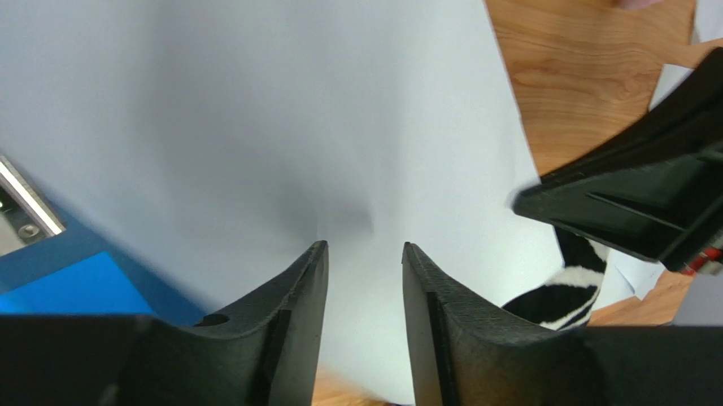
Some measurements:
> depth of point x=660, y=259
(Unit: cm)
19.3 cm
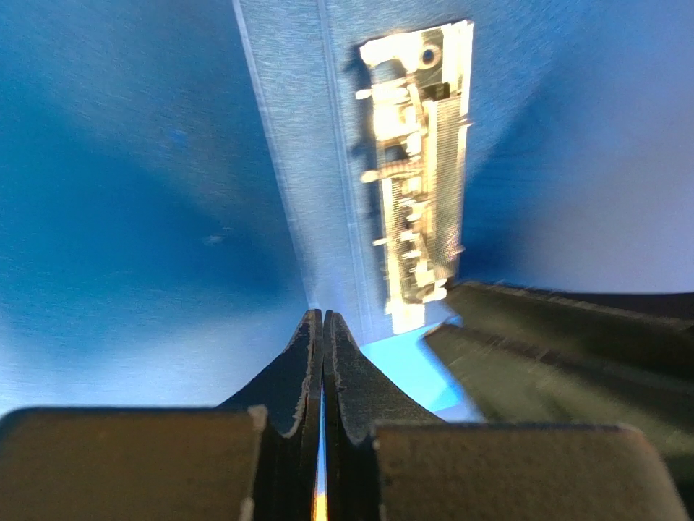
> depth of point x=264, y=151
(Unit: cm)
12.4 cm
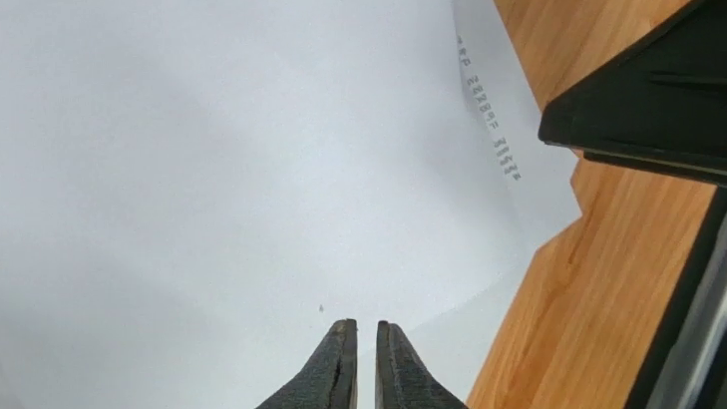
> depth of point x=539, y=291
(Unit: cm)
30.1 cm
